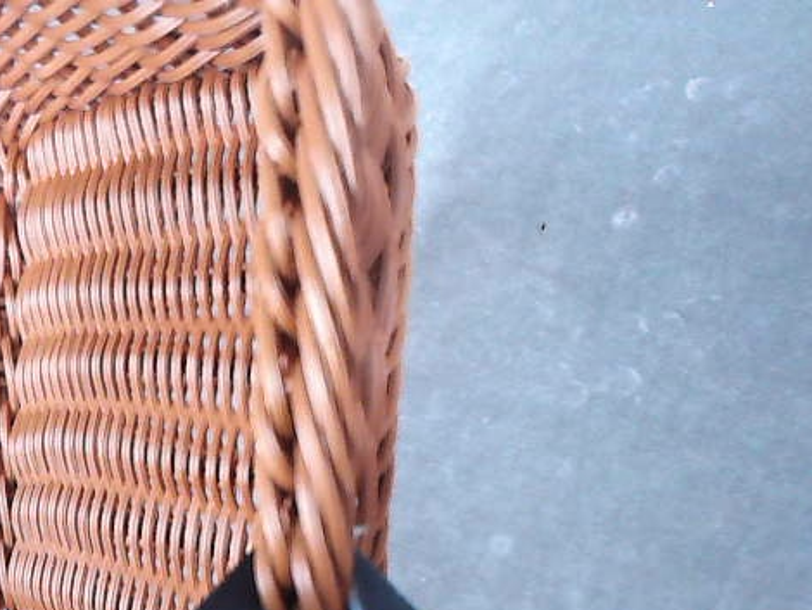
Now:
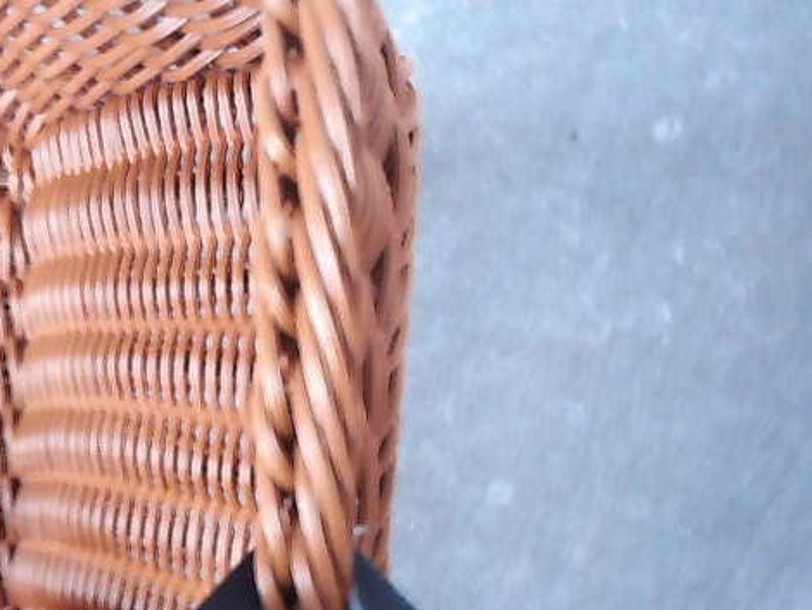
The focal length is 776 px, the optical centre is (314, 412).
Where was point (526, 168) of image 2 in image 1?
[503, 256]
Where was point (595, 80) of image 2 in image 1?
[558, 179]
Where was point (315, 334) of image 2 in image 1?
moved
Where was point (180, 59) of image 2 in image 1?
moved
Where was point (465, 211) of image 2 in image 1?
[453, 295]
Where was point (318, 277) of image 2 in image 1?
moved
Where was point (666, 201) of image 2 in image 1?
[628, 280]
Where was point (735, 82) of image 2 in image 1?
[680, 175]
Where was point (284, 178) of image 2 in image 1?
moved
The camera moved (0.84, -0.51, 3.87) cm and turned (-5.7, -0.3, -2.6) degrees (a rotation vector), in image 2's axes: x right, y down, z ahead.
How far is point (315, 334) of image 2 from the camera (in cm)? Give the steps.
Same point in image 1: it moved, so can't triangulate
Depth by eye ≈ 10.7 cm
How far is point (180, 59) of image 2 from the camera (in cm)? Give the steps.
Same point in image 1: it moved, so can't triangulate
Depth by eye ≈ 20.2 cm
